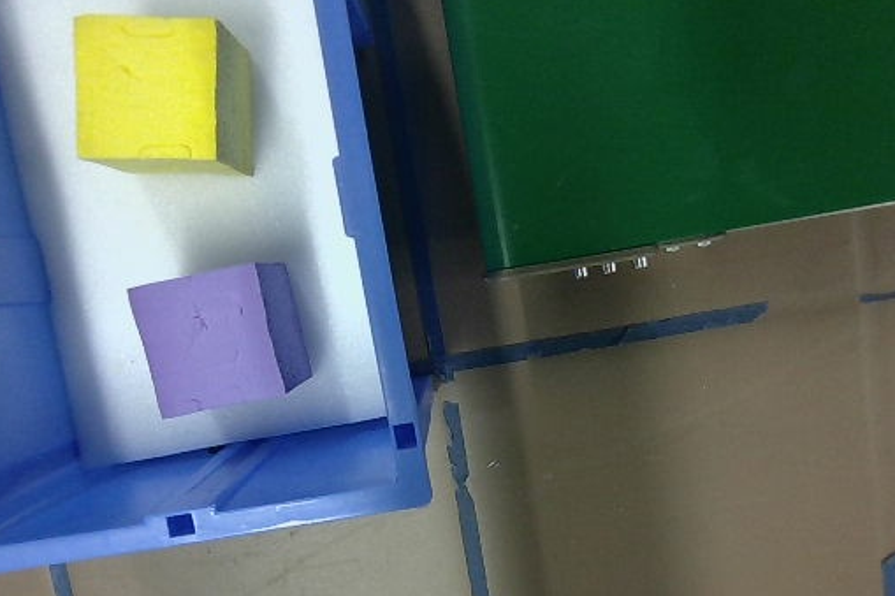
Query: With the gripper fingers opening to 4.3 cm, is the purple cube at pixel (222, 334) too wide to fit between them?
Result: Yep.
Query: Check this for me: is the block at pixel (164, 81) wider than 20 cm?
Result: Nope.
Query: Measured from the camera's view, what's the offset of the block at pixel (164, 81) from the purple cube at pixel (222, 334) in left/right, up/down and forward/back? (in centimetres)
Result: 2.1 cm to the left, then 10.7 cm up, then 1.4 cm back.
